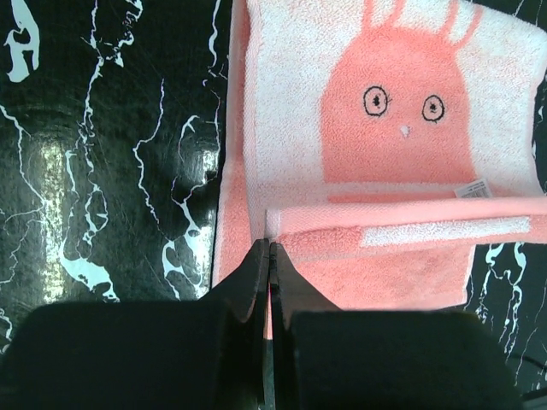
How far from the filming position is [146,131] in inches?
7.32

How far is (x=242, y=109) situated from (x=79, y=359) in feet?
0.611

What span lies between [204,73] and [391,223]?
0.134 m

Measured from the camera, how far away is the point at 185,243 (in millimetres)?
208

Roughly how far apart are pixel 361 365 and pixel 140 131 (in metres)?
0.184

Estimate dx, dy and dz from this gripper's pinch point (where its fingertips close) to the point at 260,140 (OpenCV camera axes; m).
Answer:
(-0.006, -0.058, 0.040)

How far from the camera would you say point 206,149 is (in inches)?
7.88

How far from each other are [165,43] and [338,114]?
109 millimetres

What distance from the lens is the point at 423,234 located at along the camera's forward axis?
188 mm

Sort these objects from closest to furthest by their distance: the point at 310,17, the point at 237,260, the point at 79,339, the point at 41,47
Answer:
1. the point at 79,339
2. the point at 41,47
3. the point at 310,17
4. the point at 237,260

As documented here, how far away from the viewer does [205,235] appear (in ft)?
0.693

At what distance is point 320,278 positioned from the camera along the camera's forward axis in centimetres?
24.1

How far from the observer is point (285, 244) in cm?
15.8

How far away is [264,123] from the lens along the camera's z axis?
19.1 cm

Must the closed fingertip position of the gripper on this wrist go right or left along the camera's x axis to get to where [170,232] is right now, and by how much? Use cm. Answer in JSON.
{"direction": "left", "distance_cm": 6.2}

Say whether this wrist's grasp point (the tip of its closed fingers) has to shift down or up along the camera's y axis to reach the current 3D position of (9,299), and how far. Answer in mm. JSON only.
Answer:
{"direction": "down", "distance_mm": 30}

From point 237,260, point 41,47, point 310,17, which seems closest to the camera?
point 41,47

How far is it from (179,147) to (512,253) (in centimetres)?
33.6

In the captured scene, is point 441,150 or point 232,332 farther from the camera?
point 441,150

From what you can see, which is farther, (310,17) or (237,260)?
(237,260)

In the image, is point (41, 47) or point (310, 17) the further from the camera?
point (310, 17)

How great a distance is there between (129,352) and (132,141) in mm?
174

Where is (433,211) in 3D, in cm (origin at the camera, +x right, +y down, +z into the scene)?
(9.2, 0.2, 19.1)

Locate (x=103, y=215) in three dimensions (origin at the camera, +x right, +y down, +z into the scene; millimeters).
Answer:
(-96, 4, 187)

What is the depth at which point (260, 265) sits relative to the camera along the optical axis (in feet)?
0.364

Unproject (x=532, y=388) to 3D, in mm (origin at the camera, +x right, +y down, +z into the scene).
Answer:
(315, 221, 405)

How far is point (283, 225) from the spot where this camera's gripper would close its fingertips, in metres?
0.014
